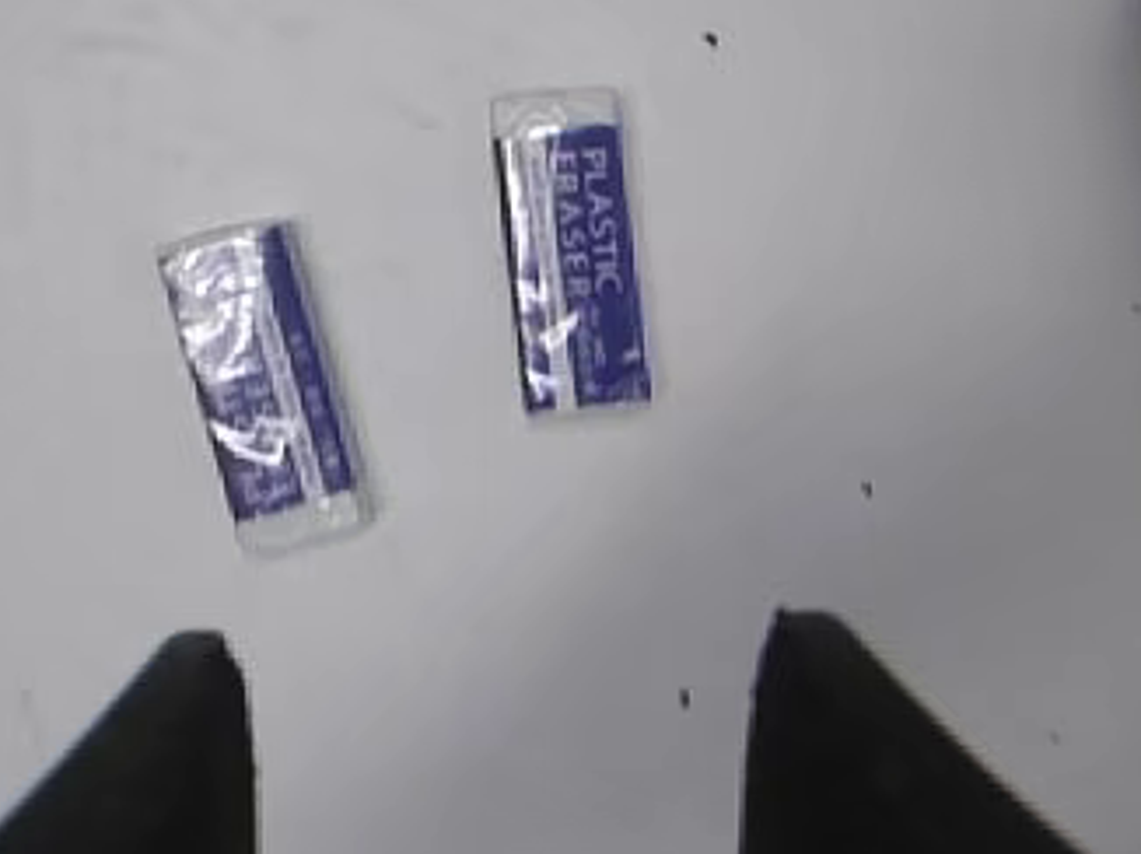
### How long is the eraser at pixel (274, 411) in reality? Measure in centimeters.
5.0cm

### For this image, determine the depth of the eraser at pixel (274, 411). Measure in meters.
0.262m

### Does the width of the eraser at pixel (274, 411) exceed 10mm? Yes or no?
Yes

